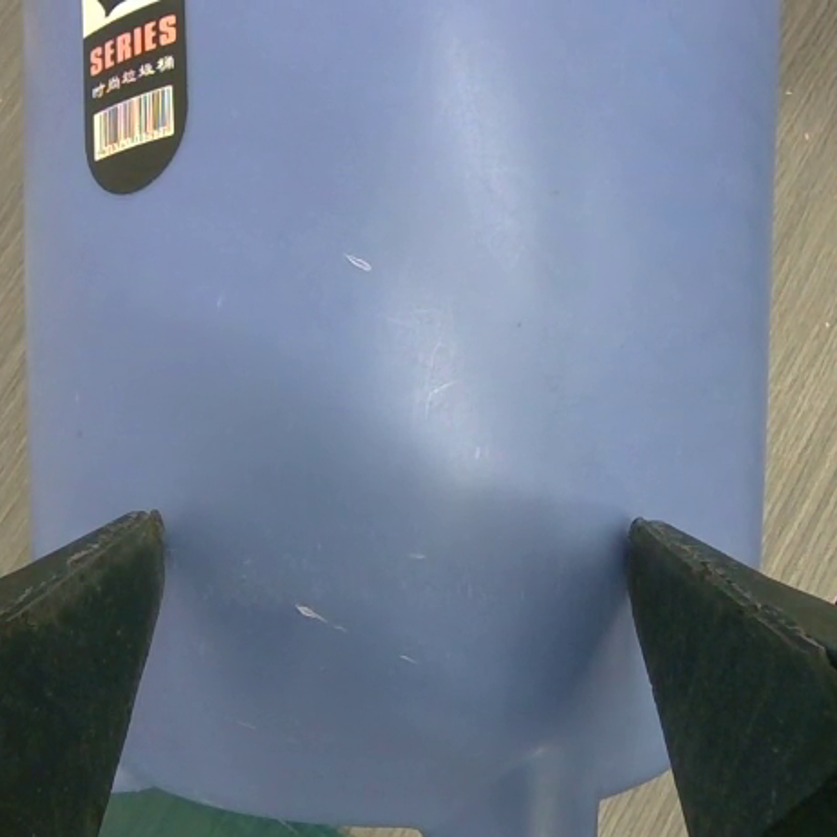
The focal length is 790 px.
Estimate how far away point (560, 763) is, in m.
0.149
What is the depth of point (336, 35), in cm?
14.2
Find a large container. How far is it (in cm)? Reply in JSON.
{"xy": [399, 216], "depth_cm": 14.1}
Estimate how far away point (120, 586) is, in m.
0.127
